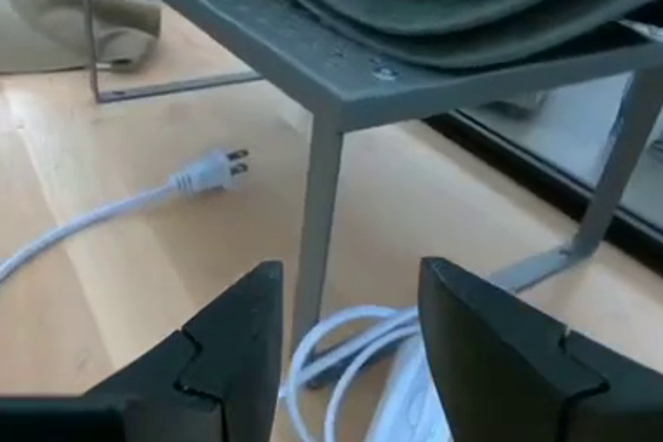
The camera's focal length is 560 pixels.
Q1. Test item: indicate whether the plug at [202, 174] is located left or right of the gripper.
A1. Left

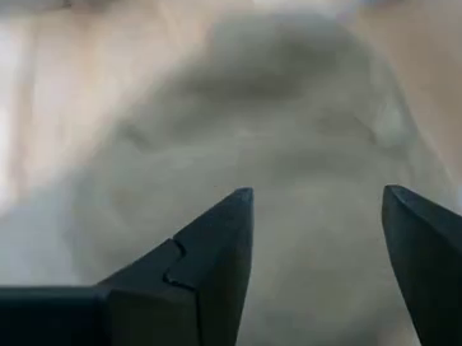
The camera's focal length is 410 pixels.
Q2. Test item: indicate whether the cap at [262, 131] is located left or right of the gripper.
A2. Left

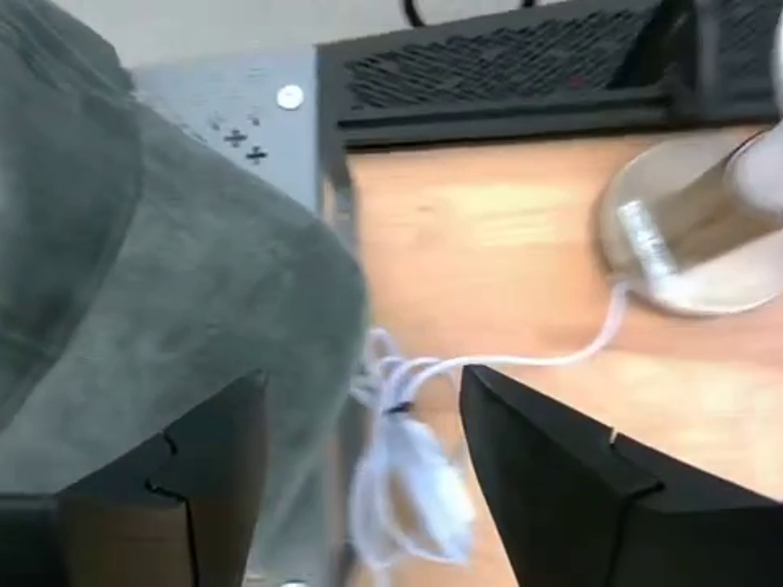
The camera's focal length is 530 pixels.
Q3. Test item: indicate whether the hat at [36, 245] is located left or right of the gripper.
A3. Left

